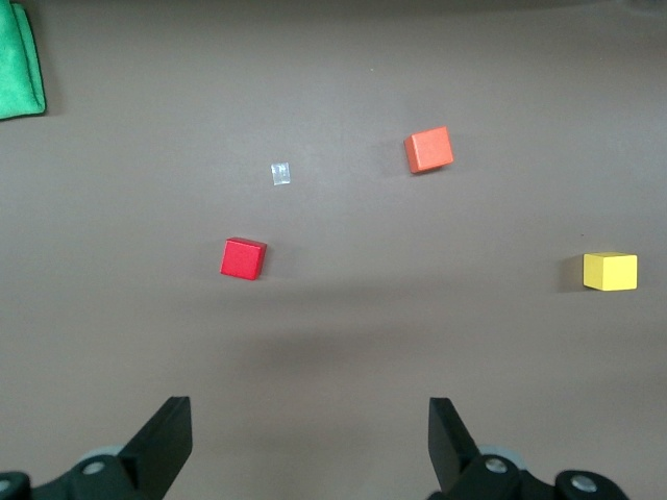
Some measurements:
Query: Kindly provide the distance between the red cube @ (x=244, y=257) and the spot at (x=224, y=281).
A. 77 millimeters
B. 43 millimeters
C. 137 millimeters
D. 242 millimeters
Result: A.
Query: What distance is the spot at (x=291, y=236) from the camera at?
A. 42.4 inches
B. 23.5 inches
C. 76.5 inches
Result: B.
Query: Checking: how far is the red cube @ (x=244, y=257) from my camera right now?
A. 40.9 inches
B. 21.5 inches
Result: B.
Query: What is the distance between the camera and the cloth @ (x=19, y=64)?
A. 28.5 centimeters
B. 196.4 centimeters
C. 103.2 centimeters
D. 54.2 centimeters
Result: D.
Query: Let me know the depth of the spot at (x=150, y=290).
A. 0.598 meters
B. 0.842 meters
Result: A.
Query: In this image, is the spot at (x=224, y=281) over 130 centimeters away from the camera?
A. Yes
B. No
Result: B.
